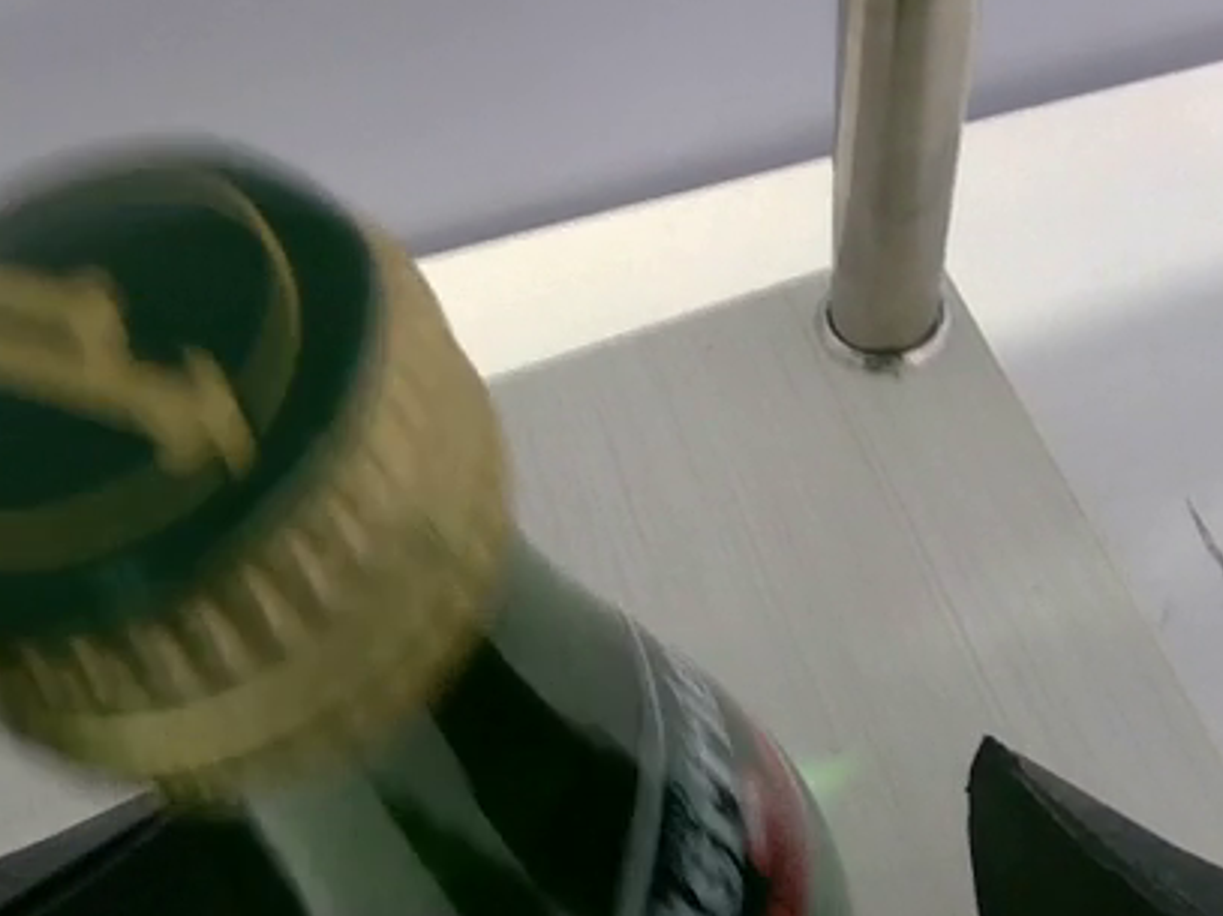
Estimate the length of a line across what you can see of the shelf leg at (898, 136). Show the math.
Actual size ≈ 2.3 cm
Edges: (835, 134), (959, 138)
Apparent size = √((959 - 835)² + (138 - 134)²) = 124 px
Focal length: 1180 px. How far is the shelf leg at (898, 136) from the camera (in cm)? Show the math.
Depth = focal length · actual size / apparent size = 1180 · 2.3 / 124 = 21.9 cm
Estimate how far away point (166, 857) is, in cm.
11.3
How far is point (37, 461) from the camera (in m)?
0.076
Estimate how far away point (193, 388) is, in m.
0.076
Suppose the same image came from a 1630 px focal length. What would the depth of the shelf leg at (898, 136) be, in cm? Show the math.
Depth = focal length · actual size / apparent size = 1630 · 2.3 / 124 = 30.2 cm
